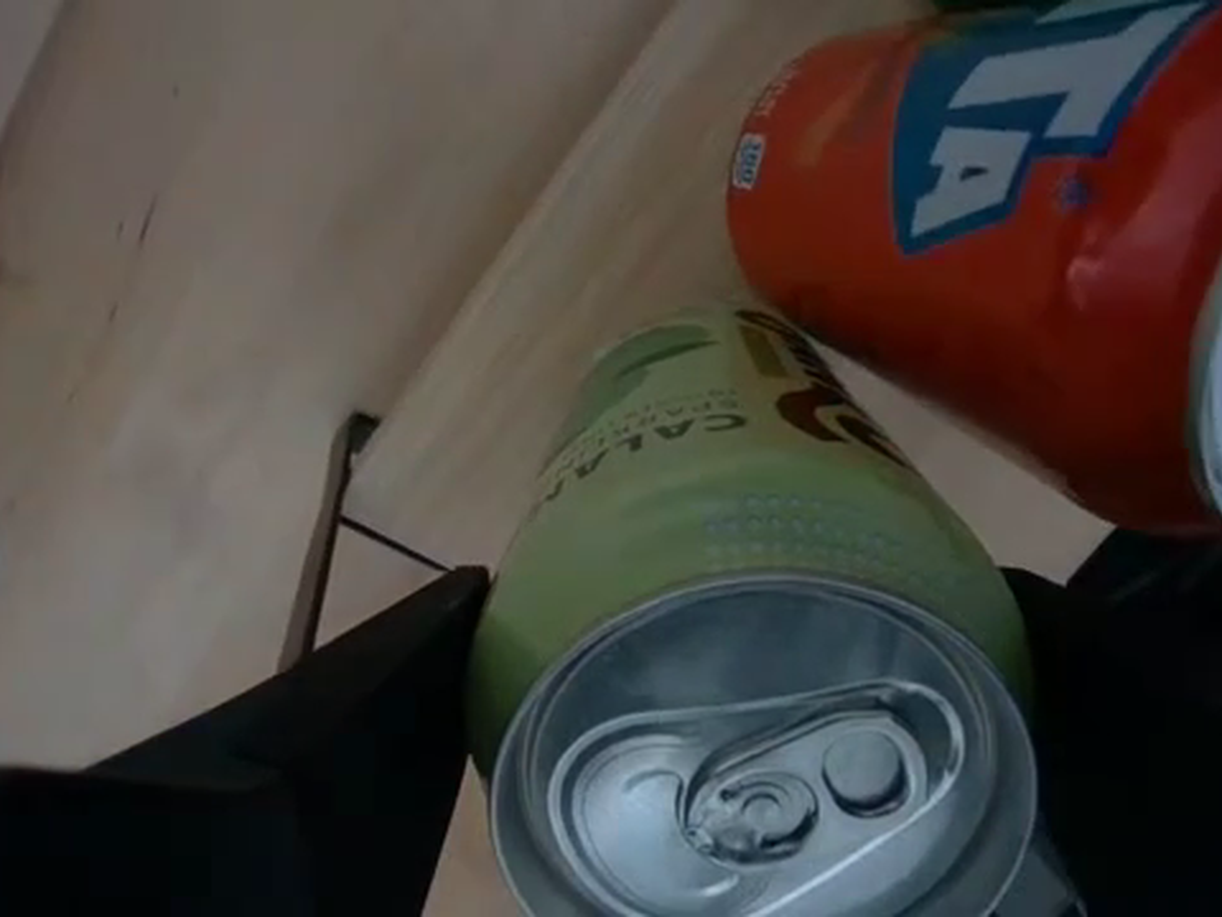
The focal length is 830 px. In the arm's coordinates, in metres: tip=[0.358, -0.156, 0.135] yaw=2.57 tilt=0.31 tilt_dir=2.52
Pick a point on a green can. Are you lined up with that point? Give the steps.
Green can: at (742, 666)
Going straight down, the gripper lands at: (741, 610)
Error right in the picture ~ -0.010 m
Error up in the picture ~ 0.010 m, after correcting for the viewing angle (in raw pixels, the point is below the landing spot)
Picture right, in the arm's axes = (cos(yaw), sin(yaw)) = (cos(2.57), sin(2.57)) = (-0.841, 0.541)
Picture up, in the arm's axes = (-sin(yaw), cos(yaw)) = (-0.541, -0.841)
Move = error right * picture right + error up * picture up = -0.010 * (-0.841, 0.541) + 0.010 * (-0.541, -0.841) = (0.003, -0.014) m
Target = tip + move = (0.358, -0.156) + (0.003, -0.014) = (0.361, -0.170) m
Length of the move = sqrt(0.003**2 + (-0.014)**2) = 0.014 m
Lined up (within 0.02 m)? 0.014 < 0.02, so yes
